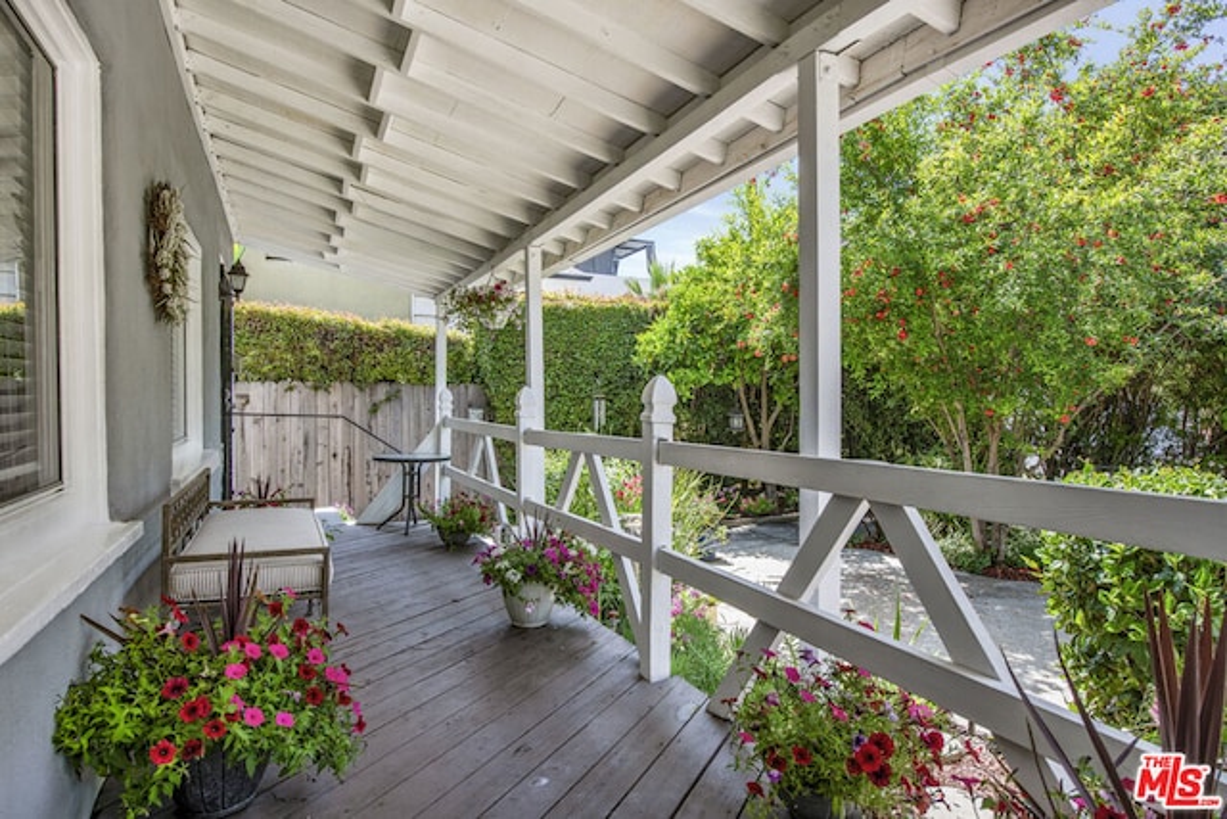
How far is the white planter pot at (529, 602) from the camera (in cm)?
323.0
